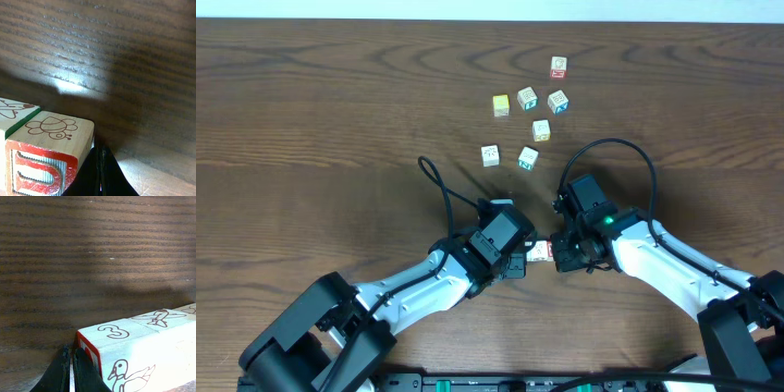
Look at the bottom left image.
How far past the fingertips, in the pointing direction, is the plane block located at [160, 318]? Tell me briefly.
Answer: 1.2cm in the pointing direction.
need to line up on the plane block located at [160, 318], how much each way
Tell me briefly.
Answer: 5.0cm to the right and 1.6cm up, then it's aligned.
